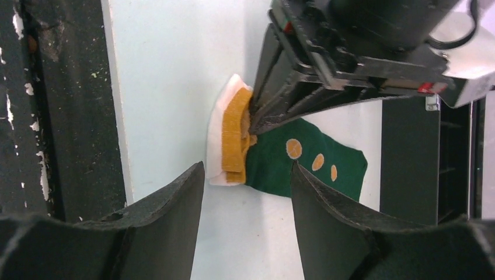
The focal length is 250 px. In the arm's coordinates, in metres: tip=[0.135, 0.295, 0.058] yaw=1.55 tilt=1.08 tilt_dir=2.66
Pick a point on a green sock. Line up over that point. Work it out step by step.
Green sock: pixel (296, 141)
Where the gripper would land: (218, 165)
Gap right in the picture ≈ 0.086 m
Gap up in the picture ≈ 0.017 m
Picture right, in the arm's axes = (cos(yaw), sin(yaw)) = (cos(1.55), sin(1.55)) = (0.021, 1.000)
Picture up, in the arm's axes = (-sin(yaw), cos(yaw)) = (-1.000, 0.021)
Move = gap right × picture right + gap up × picture up = 0.086 × (0.021, 1.000) + 0.017 × (-1.000, 0.021) = (-0.015, 0.086) m
New position = tip + move = (0.135, 0.295) + (-0.015, 0.086) = (0.120, 0.381) m
Length of the move = √((-0.015)² + 0.086²) = 0.087 m
Lined up already (within 0.02 m)? 0.087 ≥ 0.02, so no
